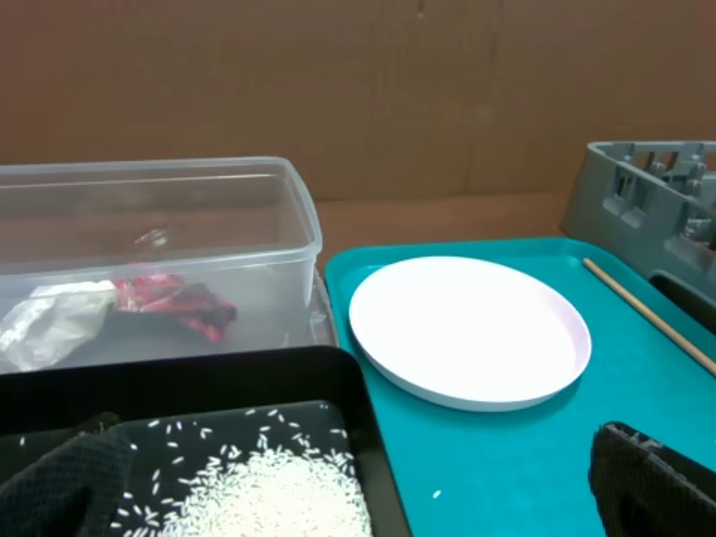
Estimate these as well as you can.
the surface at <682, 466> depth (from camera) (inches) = 2.8
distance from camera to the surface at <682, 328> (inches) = 16.0
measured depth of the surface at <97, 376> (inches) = 11.4
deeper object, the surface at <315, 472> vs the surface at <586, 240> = surface at <586, 240>
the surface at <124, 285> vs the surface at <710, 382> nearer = surface at <124, 285>
